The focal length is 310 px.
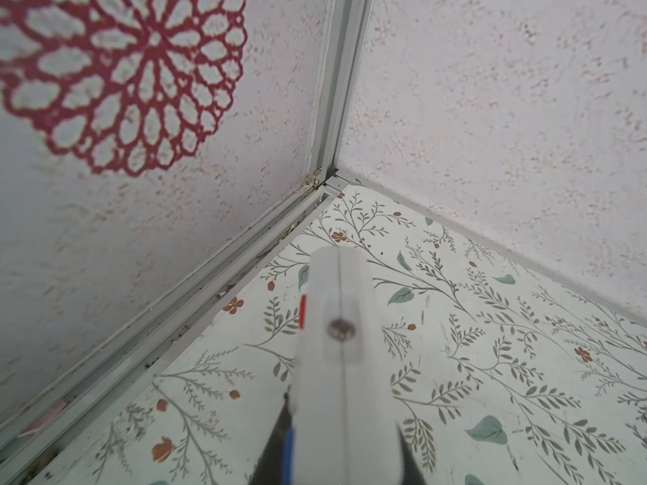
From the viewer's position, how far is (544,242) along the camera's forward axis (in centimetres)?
38.1

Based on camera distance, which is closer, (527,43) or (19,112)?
(19,112)

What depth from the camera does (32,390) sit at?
240 millimetres

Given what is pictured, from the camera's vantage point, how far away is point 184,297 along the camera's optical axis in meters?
0.32

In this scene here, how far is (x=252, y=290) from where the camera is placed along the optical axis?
0.28 metres

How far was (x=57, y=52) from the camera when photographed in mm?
163

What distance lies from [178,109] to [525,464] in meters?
0.35

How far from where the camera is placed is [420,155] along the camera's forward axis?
408 millimetres

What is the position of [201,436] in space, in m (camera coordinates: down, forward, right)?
(0.113, 0.201, -0.075)

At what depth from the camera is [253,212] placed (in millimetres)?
394

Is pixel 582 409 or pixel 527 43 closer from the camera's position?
pixel 582 409

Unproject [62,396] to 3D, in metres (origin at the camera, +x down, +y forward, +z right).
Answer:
(0.109, 0.249, -0.196)

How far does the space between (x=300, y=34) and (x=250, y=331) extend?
27.7cm

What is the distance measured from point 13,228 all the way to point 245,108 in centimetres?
19.1

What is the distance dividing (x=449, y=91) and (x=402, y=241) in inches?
6.77

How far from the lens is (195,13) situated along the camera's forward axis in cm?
21.5

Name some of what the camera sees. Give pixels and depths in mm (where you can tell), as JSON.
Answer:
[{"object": "remote control", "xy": [339, 344]}, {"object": "aluminium corner post", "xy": [336, 80], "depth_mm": 388}]

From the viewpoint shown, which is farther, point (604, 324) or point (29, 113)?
point (604, 324)
